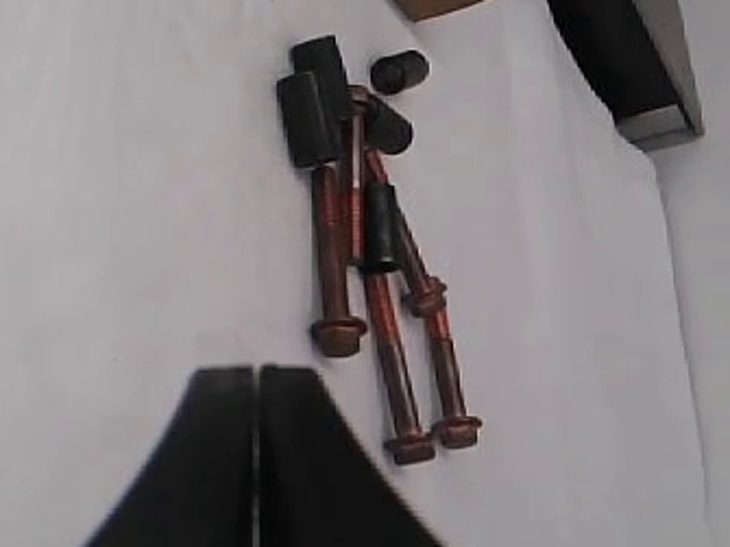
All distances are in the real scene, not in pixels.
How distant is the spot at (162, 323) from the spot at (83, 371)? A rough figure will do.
~4 centimeters

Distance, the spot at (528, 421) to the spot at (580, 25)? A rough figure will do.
~44 centimeters

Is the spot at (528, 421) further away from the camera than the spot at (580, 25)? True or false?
false

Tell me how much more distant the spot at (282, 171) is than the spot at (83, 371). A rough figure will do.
~12 centimeters

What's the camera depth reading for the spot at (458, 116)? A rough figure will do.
~57 centimeters

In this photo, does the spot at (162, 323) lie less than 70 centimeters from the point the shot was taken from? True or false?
true

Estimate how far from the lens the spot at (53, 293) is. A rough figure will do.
~26 centimeters

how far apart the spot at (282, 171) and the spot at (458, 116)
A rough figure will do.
~22 centimeters

